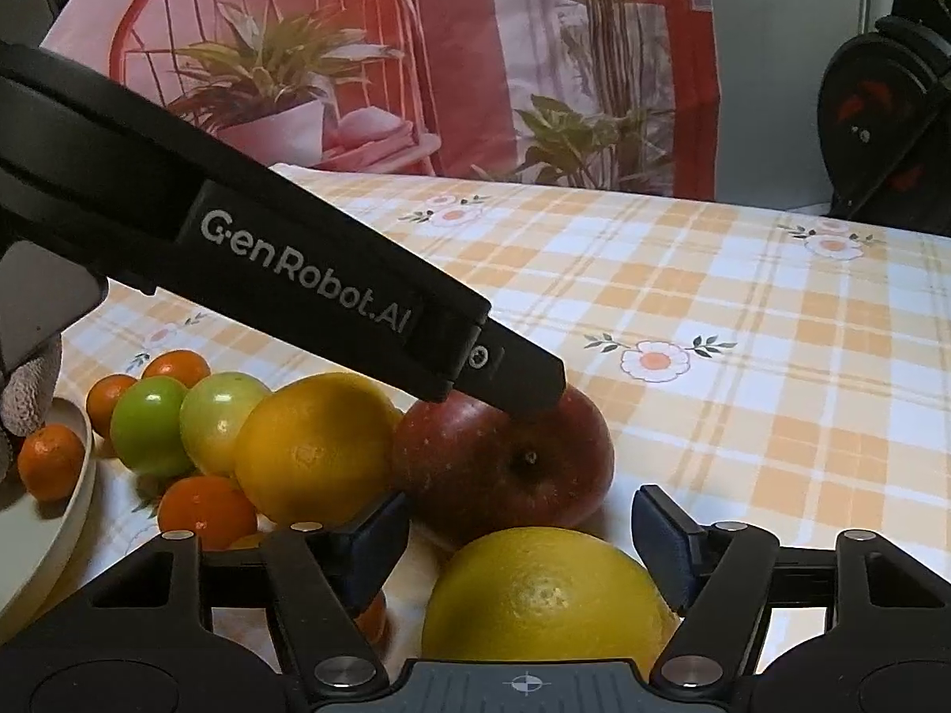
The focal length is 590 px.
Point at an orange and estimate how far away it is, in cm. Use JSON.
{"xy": [48, 463], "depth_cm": 21.2}
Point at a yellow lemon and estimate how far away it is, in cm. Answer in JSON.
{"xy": [522, 594], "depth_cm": 12.1}
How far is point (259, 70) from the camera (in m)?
0.61
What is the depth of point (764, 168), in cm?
135.9
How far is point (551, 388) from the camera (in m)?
0.15
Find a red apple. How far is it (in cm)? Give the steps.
Position in the image: (474, 470)
Edges: (394, 480), (612, 441)
Span in the image = sqrt((612 - 394)^2 + (480 - 441)^2) = 221 px
True span ≈ 6.4 cm
Distance = focal length * true span / span in the image = 590 * 6.4 / 221 = 17.1 cm
